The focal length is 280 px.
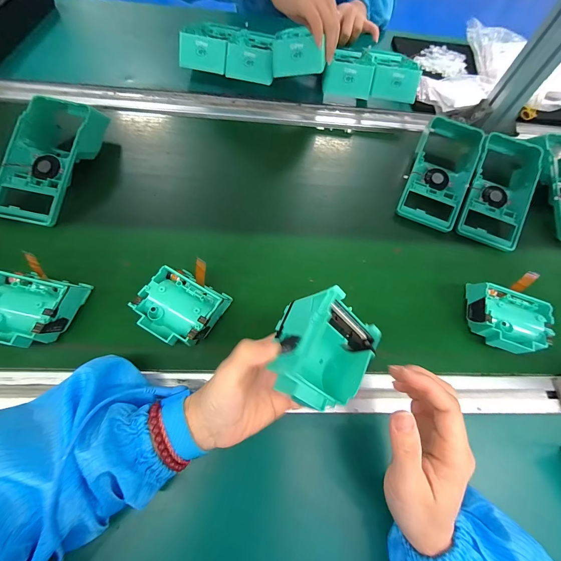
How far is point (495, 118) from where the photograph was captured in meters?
0.479

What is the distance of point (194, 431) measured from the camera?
0.709ft

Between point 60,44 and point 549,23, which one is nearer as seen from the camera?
point 549,23

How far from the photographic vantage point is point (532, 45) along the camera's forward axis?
40.5 cm

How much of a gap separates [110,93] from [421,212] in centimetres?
53.1

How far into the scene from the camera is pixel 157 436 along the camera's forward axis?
213mm

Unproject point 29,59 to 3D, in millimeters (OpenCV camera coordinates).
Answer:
(-470, -414, 529)

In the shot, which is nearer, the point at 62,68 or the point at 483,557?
the point at 483,557

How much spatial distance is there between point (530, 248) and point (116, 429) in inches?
20.96

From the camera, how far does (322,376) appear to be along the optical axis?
24.3cm

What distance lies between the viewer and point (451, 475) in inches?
7.11

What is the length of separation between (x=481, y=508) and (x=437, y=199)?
357 mm

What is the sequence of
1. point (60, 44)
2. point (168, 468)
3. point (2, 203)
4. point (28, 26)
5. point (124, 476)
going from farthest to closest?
point (60, 44) → point (28, 26) → point (2, 203) → point (168, 468) → point (124, 476)

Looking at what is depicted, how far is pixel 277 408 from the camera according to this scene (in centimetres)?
25.0

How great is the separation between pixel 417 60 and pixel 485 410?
641 mm

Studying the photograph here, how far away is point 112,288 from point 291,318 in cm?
23.9

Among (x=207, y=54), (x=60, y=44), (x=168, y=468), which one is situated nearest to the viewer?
(x=168, y=468)

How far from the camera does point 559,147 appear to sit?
18.51 inches

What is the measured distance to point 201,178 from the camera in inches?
17.91

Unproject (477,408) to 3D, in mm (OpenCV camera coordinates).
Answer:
(207, 135, 297)

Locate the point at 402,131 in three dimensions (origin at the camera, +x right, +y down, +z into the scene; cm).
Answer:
(21.3, -26.0, 49.3)

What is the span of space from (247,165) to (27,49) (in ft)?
1.566

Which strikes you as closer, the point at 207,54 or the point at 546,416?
the point at 546,416
